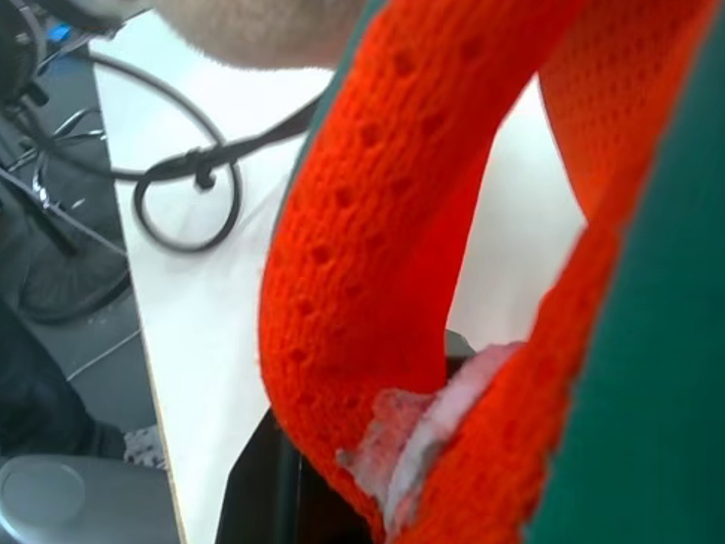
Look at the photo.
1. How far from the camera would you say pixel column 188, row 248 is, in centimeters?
Approximately 33.9 cm.
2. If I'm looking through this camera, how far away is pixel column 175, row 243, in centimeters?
Approximately 34.4 cm.
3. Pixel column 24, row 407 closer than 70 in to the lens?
Yes.
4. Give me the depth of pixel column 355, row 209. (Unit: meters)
Approximately 0.052 m.
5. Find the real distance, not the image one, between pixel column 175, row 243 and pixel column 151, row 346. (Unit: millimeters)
Approximately 74 mm.
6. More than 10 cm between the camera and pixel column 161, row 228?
Yes.
